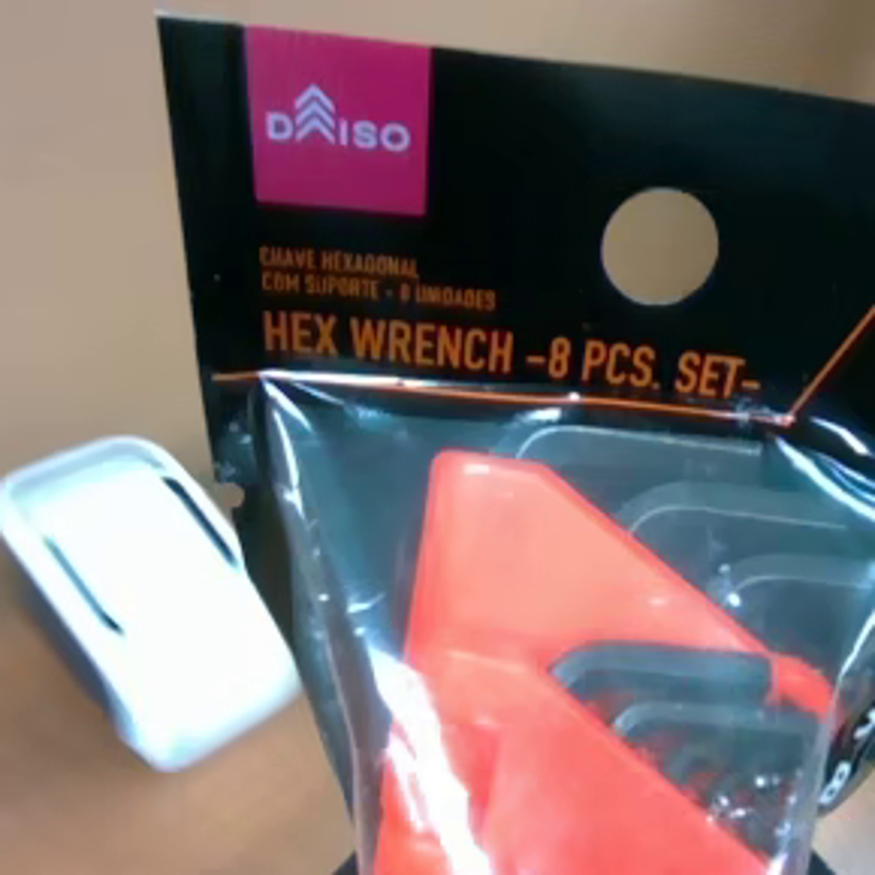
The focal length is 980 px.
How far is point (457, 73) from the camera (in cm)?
9.1
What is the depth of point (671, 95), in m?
0.091
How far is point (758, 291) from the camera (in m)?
0.099
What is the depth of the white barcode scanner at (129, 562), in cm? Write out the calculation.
Real span ~ 16.0 cm
Endpoints: (66, 454), (233, 738)
Apparent span = sqrt((233 - 66)**2 + (738 - 454)**2) = 329 px
Distance = focal length * real span / apparent span = 980 * 16.0 / 329 = 47.7 cm
